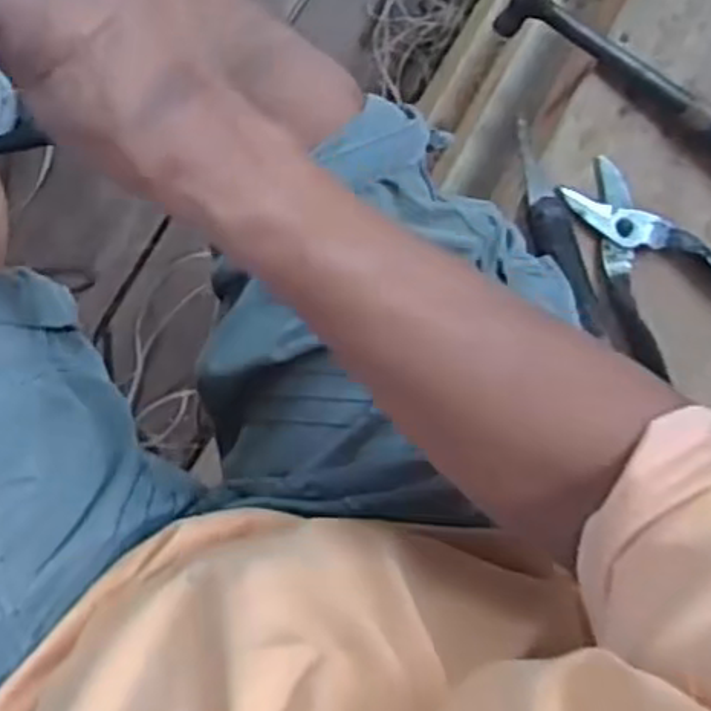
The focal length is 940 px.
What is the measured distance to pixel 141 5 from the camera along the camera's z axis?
1.024 ft

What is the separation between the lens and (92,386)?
53.3 cm

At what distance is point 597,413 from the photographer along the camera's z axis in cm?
35.3

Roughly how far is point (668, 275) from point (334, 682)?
1.190 feet

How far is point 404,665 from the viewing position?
36.4 cm

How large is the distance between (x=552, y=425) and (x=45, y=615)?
255mm

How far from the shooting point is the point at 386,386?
373 mm

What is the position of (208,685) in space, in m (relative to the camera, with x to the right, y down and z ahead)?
(-0.055, 0.116, 0.371)

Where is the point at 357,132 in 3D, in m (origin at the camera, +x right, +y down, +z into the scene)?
(0.001, -0.117, 0.478)

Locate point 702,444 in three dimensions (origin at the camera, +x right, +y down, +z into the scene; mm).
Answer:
(117, 26, 352)

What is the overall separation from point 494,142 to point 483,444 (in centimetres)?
32.8

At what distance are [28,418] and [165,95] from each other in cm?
21.0

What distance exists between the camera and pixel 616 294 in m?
0.608

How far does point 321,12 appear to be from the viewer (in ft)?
2.763

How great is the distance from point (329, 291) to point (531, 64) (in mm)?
369

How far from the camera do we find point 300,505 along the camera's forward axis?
0.504 metres

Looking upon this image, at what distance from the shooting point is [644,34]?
584 millimetres
